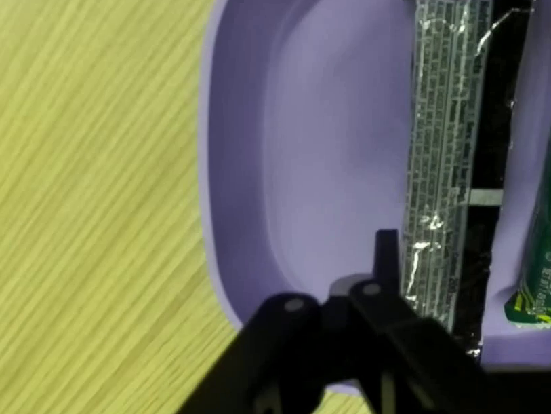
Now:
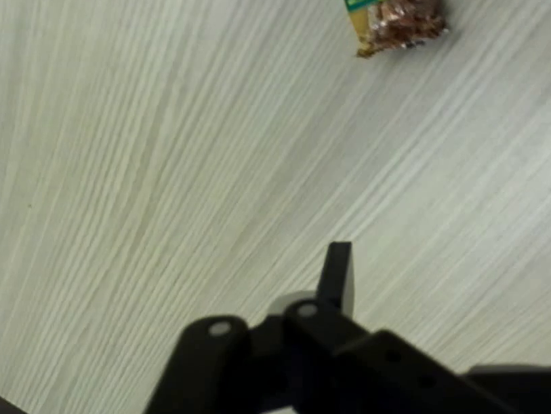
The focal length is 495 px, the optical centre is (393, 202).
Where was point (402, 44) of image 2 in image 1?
out of view
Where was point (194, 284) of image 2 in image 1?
out of view
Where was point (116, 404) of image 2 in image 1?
out of view
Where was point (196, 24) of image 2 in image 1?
out of view
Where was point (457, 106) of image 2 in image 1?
out of view
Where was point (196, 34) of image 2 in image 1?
out of view
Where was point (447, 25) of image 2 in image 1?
out of view
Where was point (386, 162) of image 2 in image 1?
out of view
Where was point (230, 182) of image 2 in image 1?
out of view
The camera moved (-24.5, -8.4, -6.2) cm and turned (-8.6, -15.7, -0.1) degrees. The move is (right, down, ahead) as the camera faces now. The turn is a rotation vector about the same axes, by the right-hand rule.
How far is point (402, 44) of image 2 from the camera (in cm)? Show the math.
Same point in image 1: out of view, so can't triangulate
Estimated depth ~ 24.4 cm
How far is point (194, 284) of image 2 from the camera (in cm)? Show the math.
Same point in image 1: out of view, so can't triangulate
Estimated depth ~ 38.9 cm
